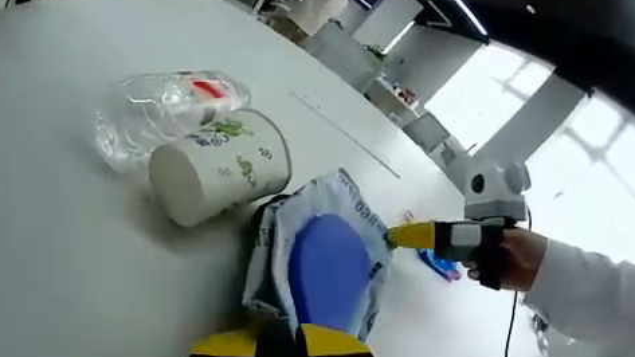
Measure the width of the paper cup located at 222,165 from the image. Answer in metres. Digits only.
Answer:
0.052
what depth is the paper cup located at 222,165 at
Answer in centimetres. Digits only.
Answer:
15.9
